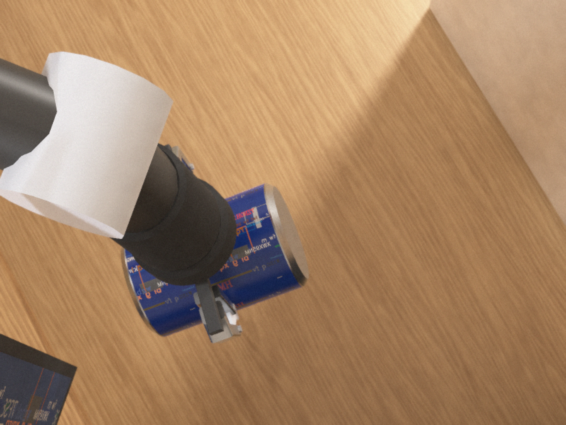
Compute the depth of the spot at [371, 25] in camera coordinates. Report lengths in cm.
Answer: ~192 cm
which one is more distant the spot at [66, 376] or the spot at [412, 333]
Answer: the spot at [412, 333]
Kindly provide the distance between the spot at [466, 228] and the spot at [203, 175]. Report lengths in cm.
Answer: ~40 cm
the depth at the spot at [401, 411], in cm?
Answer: ~180 cm
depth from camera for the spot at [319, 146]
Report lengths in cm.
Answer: ~188 cm
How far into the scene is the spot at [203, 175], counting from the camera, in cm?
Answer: ~187 cm
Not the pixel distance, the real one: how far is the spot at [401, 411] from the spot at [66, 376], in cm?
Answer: ~100 cm
